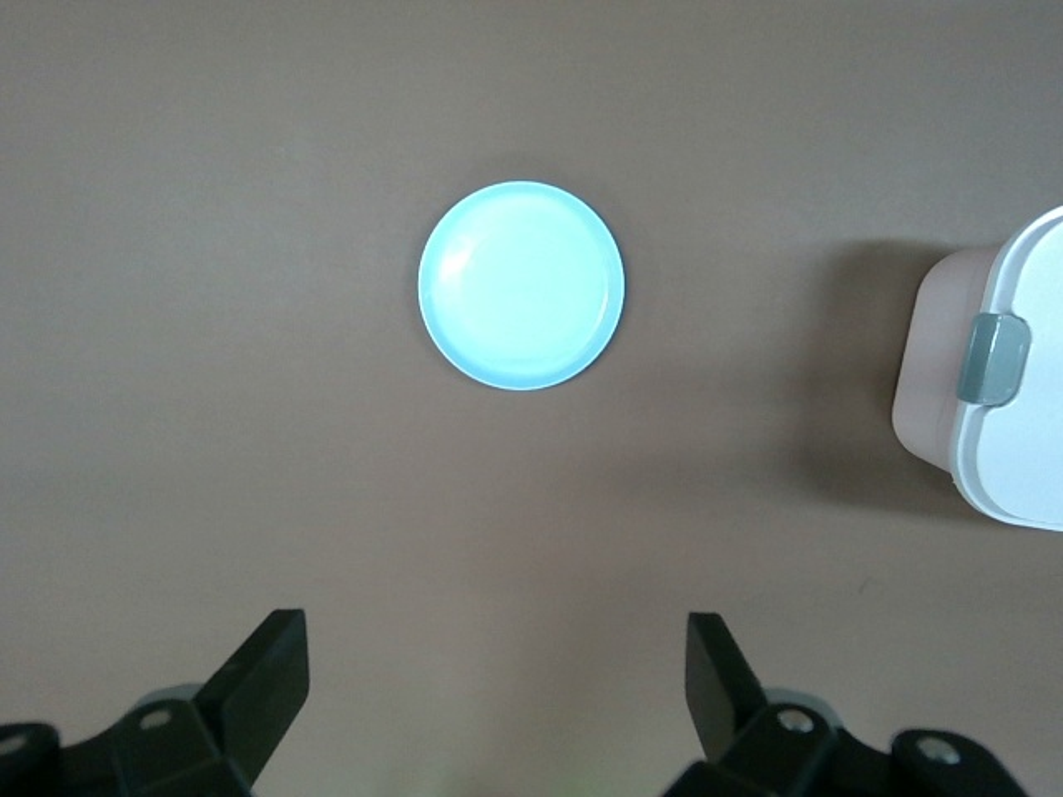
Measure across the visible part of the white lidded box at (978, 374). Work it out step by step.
True span: about 20.4 cm
Opposite edges: (978, 249), (978, 507)
Span in the image = 507 - 249 = 258 px
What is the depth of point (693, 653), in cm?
14.2
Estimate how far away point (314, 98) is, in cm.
57.3
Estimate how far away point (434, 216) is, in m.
0.59
